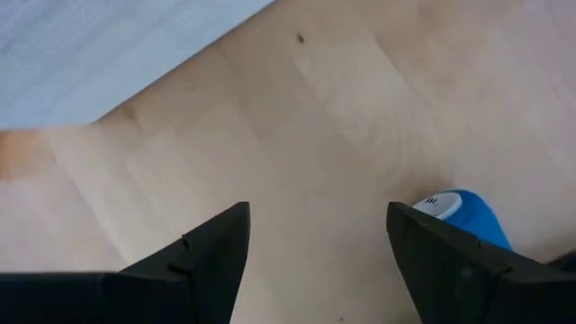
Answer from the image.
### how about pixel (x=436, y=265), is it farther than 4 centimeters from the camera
yep

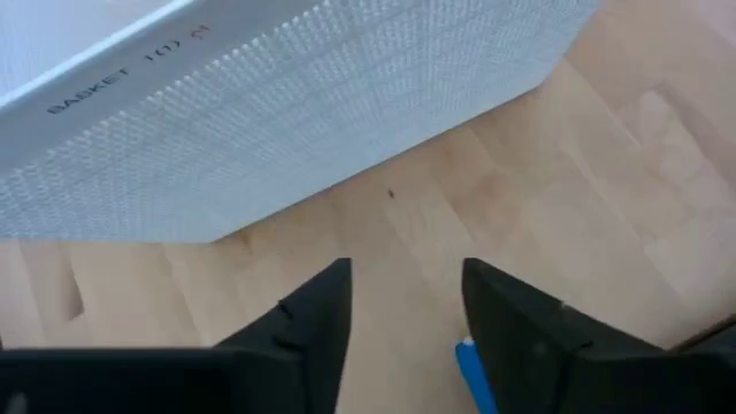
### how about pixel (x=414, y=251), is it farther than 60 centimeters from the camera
nope

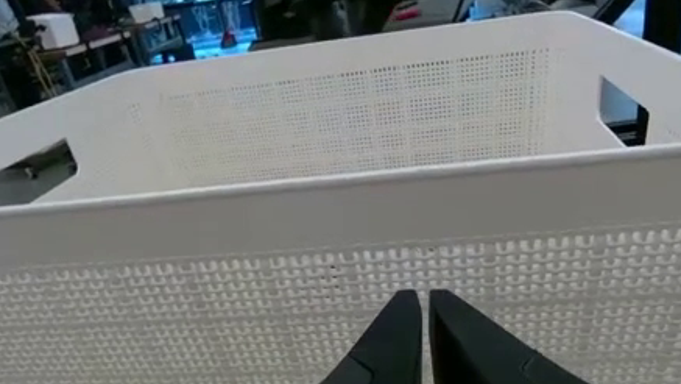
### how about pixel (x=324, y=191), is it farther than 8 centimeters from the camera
yep

